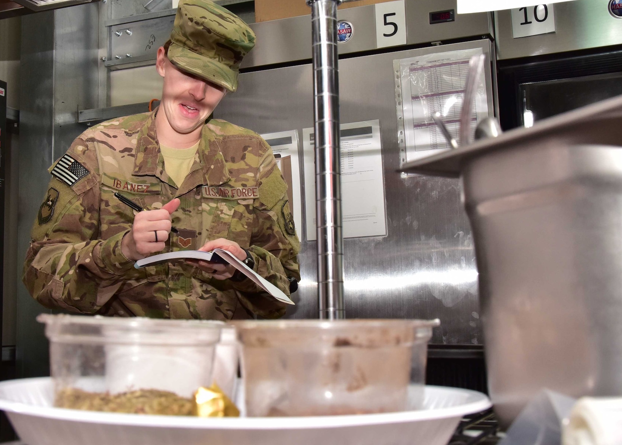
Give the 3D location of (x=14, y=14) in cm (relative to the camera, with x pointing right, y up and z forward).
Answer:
(-86, 60, 197)

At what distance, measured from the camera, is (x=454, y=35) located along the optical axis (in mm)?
1987

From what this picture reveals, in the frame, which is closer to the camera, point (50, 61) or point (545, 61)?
point (545, 61)

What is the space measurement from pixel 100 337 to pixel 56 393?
56 millimetres

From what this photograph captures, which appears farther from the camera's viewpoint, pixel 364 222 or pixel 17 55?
pixel 17 55

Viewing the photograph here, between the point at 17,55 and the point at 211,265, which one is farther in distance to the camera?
the point at 17,55

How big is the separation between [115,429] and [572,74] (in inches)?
74.4

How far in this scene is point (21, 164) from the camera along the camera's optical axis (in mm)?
2577

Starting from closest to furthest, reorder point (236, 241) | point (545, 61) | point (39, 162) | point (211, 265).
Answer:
point (211, 265) < point (236, 241) < point (545, 61) < point (39, 162)

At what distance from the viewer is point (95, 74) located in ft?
9.05

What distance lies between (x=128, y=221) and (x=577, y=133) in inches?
51.9

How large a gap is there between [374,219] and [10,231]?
4.60ft

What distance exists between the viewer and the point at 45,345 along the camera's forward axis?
2.44 metres

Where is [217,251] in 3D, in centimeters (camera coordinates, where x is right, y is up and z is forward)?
(-14, -4, 104)

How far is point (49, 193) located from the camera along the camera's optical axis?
1564mm

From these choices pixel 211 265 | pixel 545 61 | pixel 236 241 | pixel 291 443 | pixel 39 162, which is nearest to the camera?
pixel 291 443

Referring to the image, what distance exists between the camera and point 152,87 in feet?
8.82

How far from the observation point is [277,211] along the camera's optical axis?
179cm

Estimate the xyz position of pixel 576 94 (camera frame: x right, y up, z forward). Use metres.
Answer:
(0.77, 0.37, 1.99)

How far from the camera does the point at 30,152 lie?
2576 mm

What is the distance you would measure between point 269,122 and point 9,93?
1161 mm

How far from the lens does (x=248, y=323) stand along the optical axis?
453mm

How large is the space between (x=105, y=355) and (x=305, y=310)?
1.67 m
